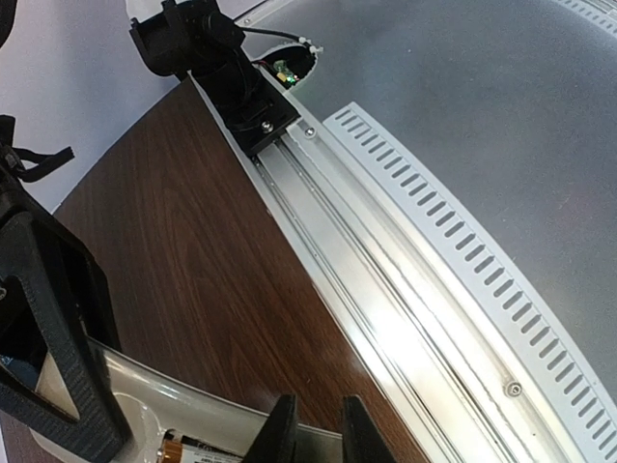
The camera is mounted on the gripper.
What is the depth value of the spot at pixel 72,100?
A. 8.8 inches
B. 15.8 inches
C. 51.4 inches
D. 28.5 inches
B.
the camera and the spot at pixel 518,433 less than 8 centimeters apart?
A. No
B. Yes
A.
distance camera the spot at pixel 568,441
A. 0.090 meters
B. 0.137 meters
B.
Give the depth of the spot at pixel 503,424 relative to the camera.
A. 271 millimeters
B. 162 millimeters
B.
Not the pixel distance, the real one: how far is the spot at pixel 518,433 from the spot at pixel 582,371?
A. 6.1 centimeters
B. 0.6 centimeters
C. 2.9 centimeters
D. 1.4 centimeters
A.
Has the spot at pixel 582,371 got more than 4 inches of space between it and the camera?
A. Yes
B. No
A.
